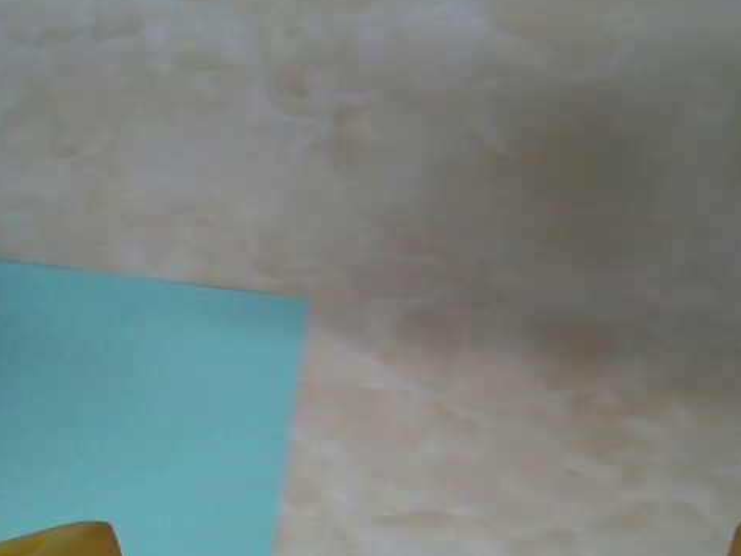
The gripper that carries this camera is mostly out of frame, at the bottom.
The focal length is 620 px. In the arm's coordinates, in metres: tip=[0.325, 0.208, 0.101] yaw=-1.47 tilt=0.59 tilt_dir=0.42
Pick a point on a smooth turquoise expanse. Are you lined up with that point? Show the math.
Smooth turquoise expanse: at (127, 401)
Where the gripper would land: (487, 472)
Offset right in the image ≈ -0.119 m
Offset up in the image ≈ 0.020 m
Image right, in the arm's axes = (cos(yaw), sin(yaw)) = (cos(-1.47), sin(-1.47)) = (0.101, -0.995)
Image up, in the arm's axes = (-sin(yaw), cos(yaw)) = (0.995, 0.101)
Move = offset right × image right + offset up × image up = -0.119 × (0.101, -0.995) + 0.020 × (0.995, 0.101) = (0.008, 0.120) m
New position = tip + move = (0.325, 0.208) + (0.008, 0.120) = (0.333, 0.328) m
Distance to move = √(0.008² + 0.120²) = 0.120 m
Lined up (within 0.02 m)? 0.120 ≥ 0.02, so no
